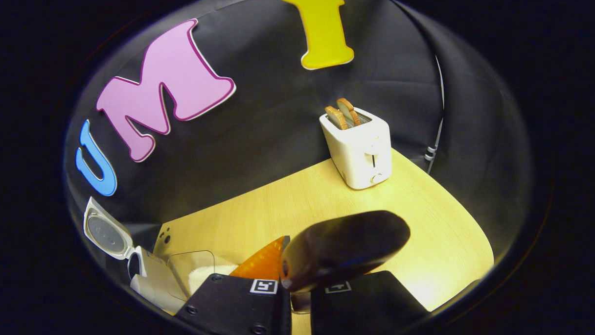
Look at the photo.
How big is the depth gap between the spot at pixel (230,218) and the spot at pixel (360,81)? Round it.
approximately 10 centimeters
Is the spot at pixel (340,126) less than 60 centimeters from the camera? Reply YES or NO.
YES
What's the 3D distance the spot at pixel (230,218) to the spot at pixel (196,125)? Round it.
approximately 34 centimeters
Measure the spot at pixel (207,103) to the spot at pixel (334,127), straight line. Round it.
approximately 29 centimeters
Given the spot at pixel (207,103) and the spot at pixel (334,127), return the one closer to the camera.
the spot at pixel (207,103)
What is the depth value of the spot at pixel (196,125)? Round it.
approximately 30 centimeters
